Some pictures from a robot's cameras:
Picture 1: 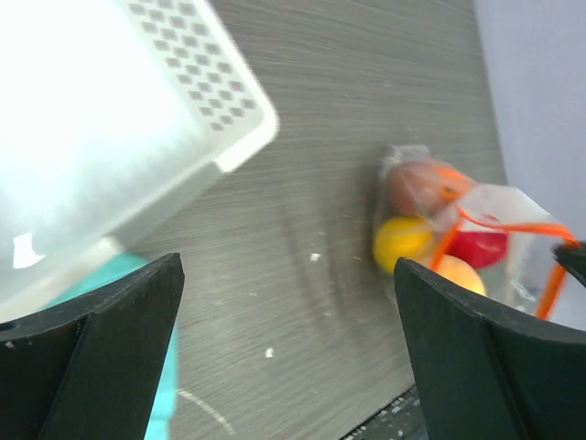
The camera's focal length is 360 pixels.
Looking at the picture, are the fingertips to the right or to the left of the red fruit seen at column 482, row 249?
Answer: left
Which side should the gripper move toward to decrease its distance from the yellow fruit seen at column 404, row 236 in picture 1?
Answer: right
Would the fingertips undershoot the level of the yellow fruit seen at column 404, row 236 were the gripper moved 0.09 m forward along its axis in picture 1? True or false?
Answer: true
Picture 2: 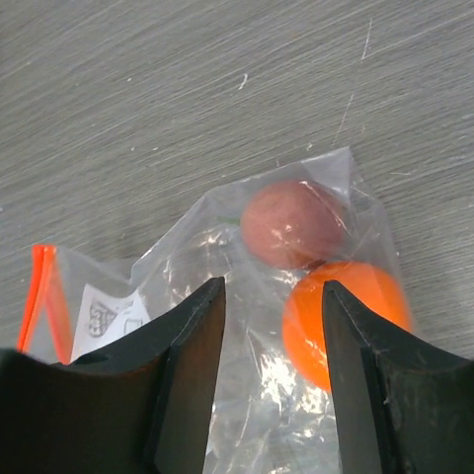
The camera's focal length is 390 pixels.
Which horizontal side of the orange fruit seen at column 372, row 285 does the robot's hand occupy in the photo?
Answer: left
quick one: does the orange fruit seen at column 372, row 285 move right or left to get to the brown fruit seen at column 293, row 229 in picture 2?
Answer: left
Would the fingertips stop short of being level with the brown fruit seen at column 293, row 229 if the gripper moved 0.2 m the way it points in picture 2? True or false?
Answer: false
